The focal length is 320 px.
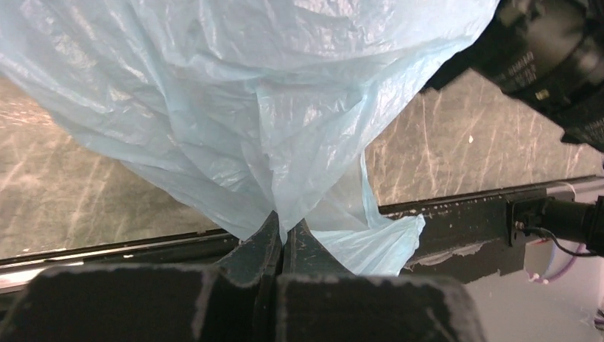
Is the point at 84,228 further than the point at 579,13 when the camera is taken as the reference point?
Yes

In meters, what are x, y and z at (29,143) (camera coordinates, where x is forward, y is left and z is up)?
(0.207, 0.179, 0.018)

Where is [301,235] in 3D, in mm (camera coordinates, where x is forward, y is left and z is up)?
(104, 0, -21)

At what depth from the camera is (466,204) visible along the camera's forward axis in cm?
42.8

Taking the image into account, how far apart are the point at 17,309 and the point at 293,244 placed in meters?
0.070

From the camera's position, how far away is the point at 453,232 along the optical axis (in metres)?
0.416

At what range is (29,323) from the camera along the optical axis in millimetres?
30

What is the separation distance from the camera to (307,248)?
3.66 inches

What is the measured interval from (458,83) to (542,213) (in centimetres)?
26.7

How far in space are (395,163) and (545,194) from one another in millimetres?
337

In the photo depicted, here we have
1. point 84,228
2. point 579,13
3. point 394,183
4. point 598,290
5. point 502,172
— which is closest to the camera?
point 579,13

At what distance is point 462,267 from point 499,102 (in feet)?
0.786

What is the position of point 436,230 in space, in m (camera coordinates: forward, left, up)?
(0.399, -0.170, -0.075)

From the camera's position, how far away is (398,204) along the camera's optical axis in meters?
0.371

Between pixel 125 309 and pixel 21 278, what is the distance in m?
0.249

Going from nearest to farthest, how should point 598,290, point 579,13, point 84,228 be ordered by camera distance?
point 579,13, point 84,228, point 598,290

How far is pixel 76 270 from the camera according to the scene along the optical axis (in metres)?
0.034

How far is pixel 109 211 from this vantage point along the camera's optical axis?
9.09 inches

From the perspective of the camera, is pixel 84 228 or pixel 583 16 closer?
pixel 583 16

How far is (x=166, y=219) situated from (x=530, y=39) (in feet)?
0.849

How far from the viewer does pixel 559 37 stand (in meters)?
0.149

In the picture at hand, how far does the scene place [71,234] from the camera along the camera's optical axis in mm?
221

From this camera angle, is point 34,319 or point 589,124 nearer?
point 34,319
